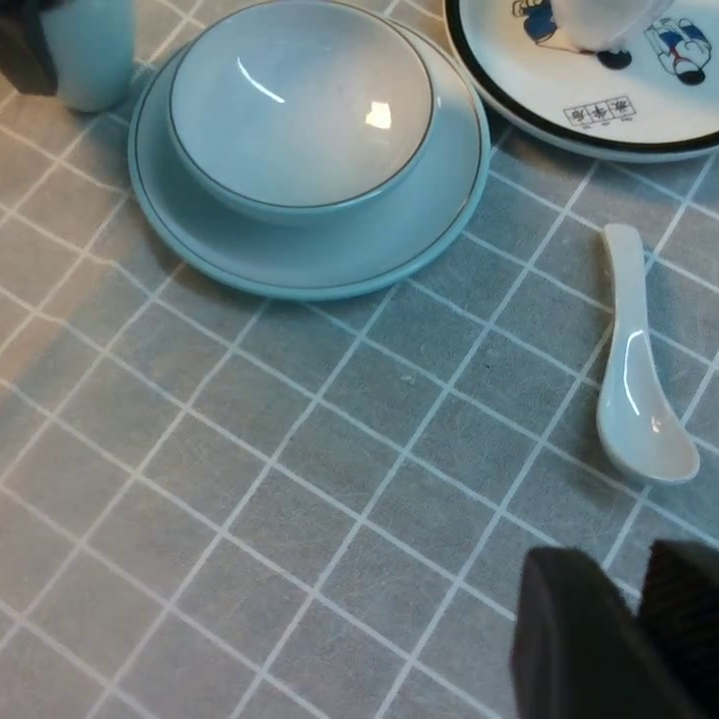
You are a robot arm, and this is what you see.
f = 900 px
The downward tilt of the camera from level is 65 deg.
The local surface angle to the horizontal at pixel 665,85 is 1 deg.
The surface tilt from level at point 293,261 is 3 deg.
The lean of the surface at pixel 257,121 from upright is 89 deg.
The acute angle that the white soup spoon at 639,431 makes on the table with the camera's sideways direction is 85 deg.
